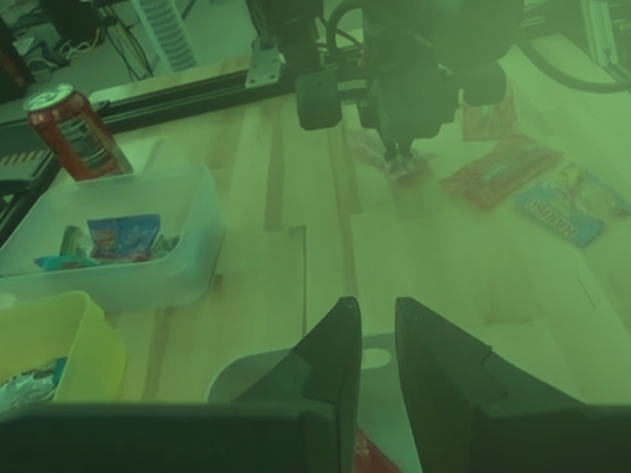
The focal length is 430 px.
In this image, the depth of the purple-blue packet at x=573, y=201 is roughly 35 centimeters.
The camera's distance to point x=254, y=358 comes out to 24 centimeters.
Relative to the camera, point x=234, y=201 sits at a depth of 47 centimeters.
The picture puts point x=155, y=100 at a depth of 68 centimeters.
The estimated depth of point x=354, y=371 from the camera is 8 centimeters.
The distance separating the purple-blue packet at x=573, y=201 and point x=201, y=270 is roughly 33 centimeters.
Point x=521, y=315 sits 30 centimeters from the camera.
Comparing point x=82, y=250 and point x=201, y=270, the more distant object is point x=82, y=250.
